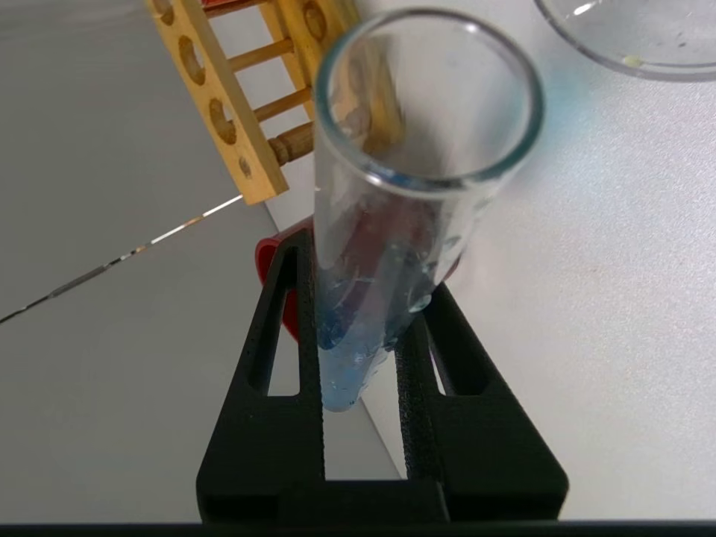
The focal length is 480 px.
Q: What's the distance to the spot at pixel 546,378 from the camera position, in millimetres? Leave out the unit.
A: 283
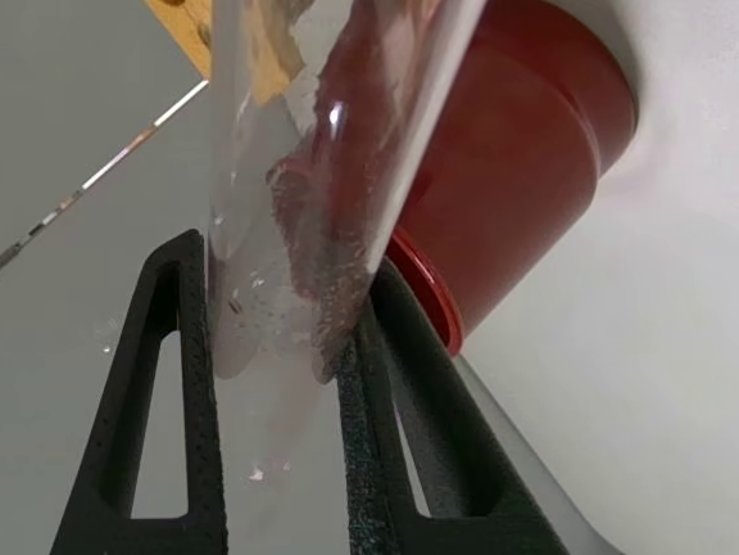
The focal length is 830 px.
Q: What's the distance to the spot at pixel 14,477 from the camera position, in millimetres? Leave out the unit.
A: 399
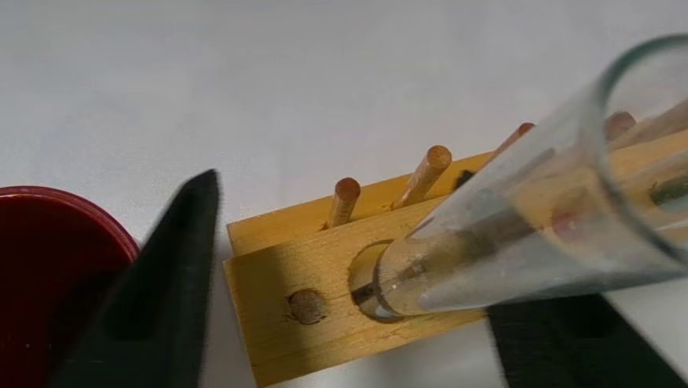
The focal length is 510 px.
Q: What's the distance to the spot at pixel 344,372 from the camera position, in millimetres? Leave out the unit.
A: 214
